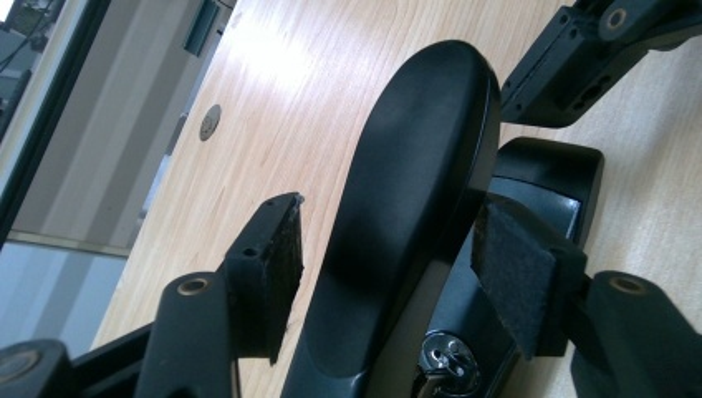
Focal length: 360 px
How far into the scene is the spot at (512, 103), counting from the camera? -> about 12.2 centimeters
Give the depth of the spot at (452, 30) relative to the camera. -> about 22.6 centimeters
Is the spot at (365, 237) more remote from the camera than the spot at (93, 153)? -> no
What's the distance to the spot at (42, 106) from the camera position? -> about 86.9 centimeters
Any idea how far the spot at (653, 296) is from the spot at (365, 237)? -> about 5.9 centimeters
